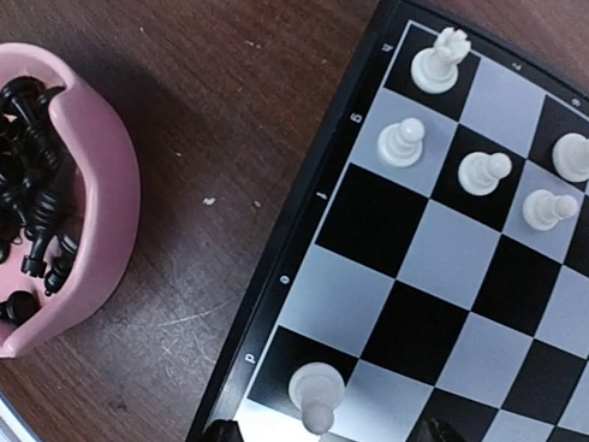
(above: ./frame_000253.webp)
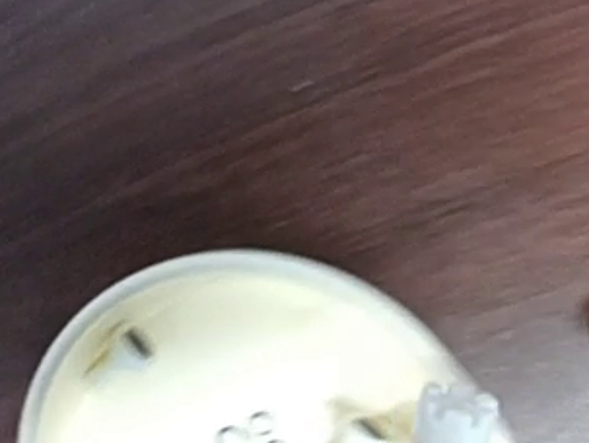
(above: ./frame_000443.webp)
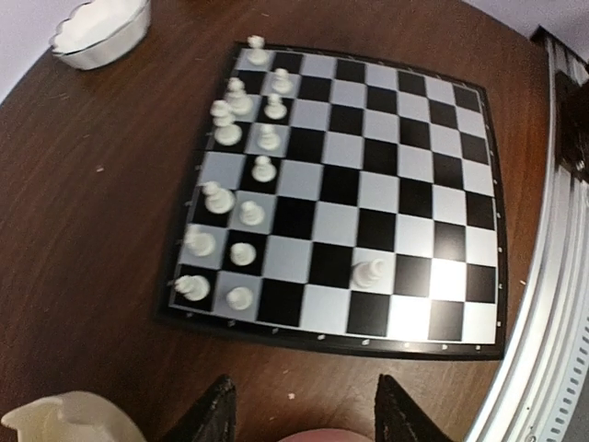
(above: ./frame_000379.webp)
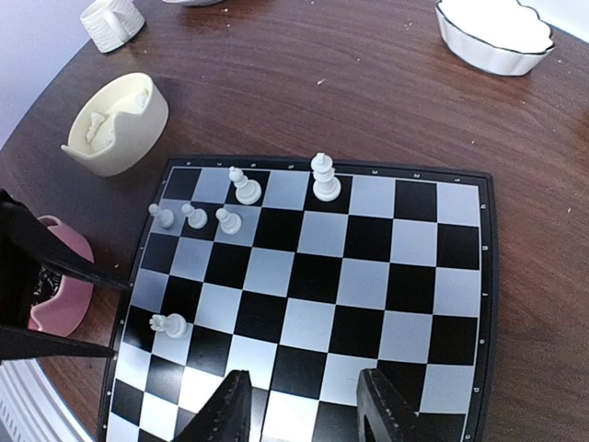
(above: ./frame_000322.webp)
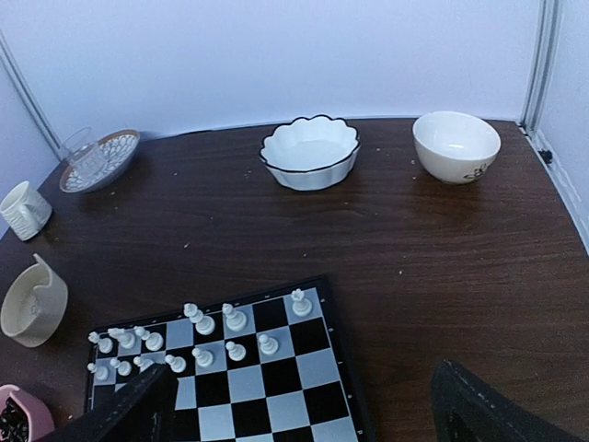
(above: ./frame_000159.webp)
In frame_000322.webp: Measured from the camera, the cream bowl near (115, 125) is 25.5 cm away.
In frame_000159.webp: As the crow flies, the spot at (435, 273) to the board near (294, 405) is 18.9 cm.
